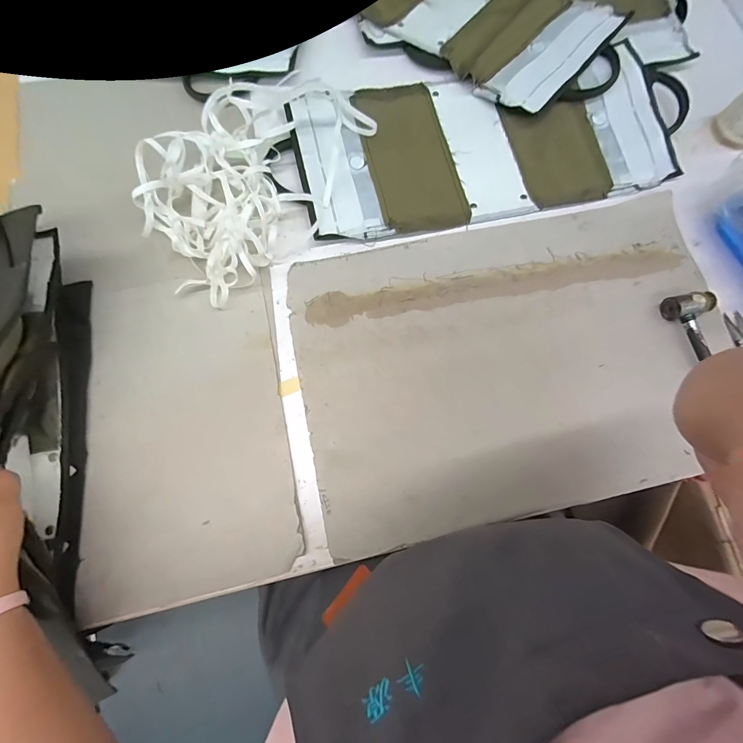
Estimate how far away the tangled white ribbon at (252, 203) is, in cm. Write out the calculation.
Edge pixels: (354, 106), (176, 292)
Actual span ≈ 33.1 cm
Apparent span = √((354 − 176)² + (292 − 106)²) = 257 px
Focal length ≈ 360 px
Distance from the camera = focal length × actual span ÷ apparent span = 360 × 33.1 ÷ 257 = 46.4 cm
